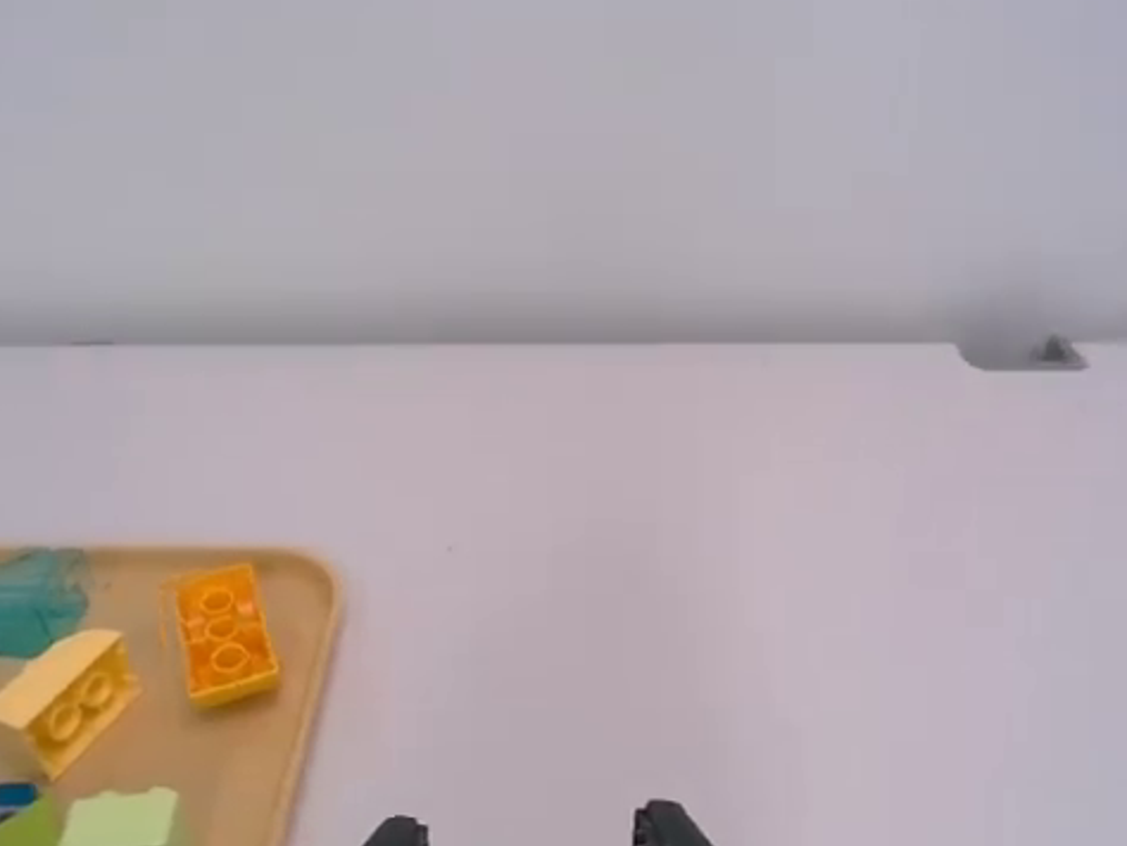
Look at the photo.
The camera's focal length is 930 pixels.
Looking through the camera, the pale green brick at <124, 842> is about 27.1 centimetres away.
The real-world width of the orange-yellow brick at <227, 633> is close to 3.2 centimetres.
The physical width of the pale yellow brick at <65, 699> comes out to 3.6 centimetres.
